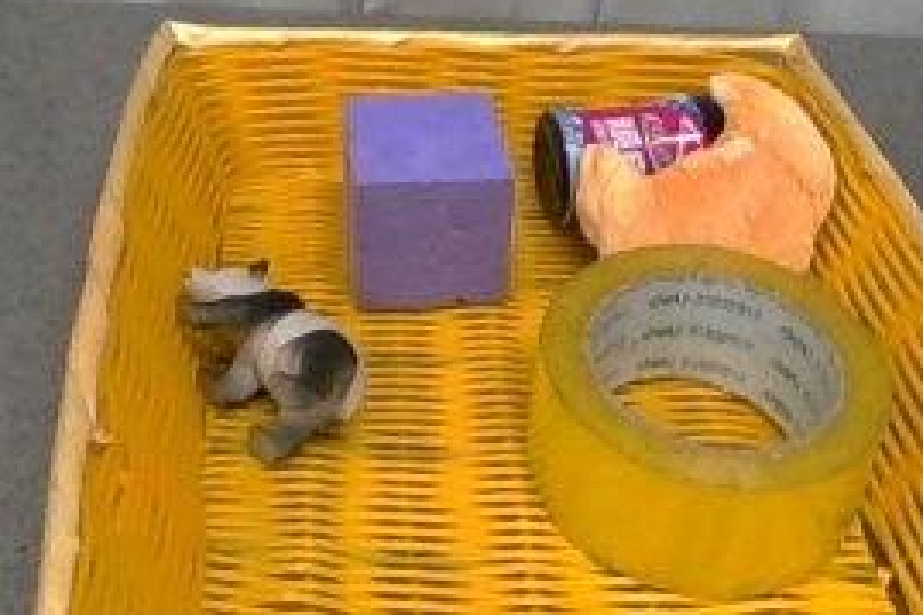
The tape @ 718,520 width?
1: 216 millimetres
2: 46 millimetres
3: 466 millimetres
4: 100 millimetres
4
